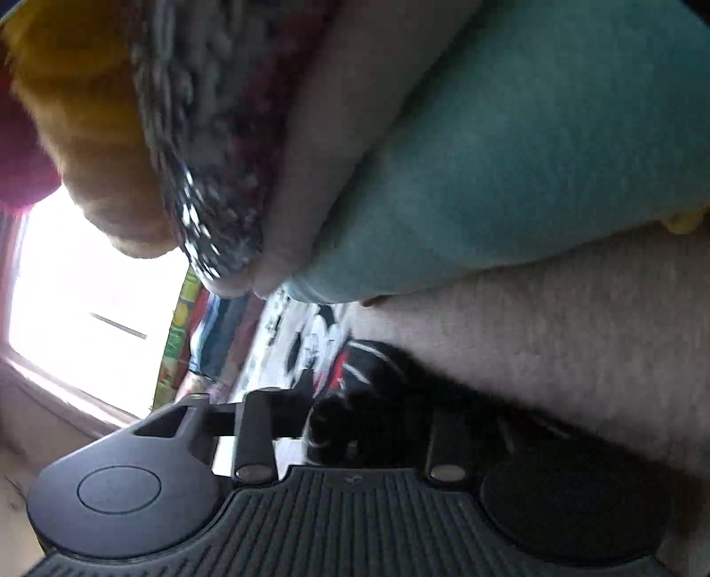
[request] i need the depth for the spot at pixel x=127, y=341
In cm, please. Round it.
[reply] roughly 158 centimeters
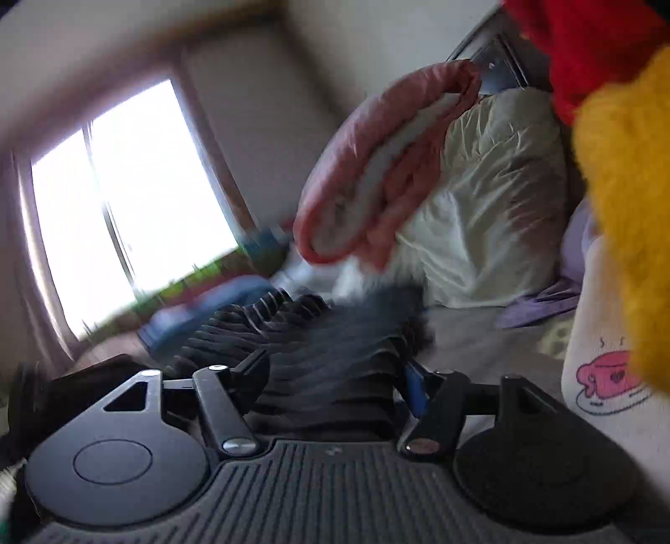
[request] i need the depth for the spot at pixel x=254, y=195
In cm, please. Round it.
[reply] roughly 152 centimeters
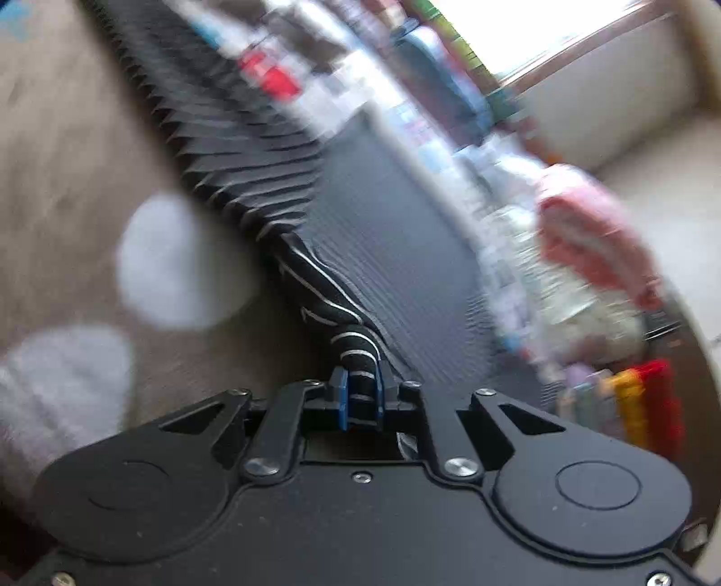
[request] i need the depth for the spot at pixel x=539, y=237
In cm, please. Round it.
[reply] roughly 96 centimeters
